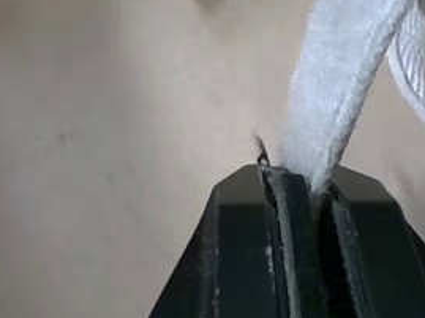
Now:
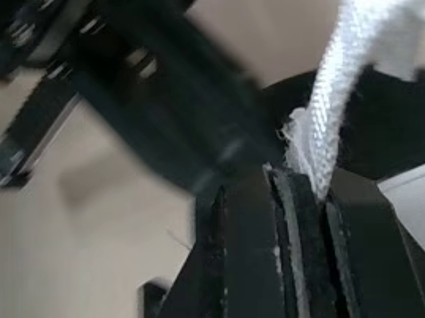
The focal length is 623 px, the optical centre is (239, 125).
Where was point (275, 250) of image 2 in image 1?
on the gripper
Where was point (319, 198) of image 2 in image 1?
on the gripper
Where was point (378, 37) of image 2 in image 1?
moved
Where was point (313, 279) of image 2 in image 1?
on the gripper
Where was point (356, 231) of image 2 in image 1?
on the gripper
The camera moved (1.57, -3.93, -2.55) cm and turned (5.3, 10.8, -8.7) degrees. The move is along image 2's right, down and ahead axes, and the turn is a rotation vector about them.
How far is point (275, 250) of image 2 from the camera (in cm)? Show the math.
In image 1: it moves with the camera, so can't triangulate
Estimated depth ~ 6.7 cm
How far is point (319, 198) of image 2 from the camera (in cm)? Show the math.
In image 1: it moves with the camera, so can't triangulate
Estimated depth ~ 7.7 cm
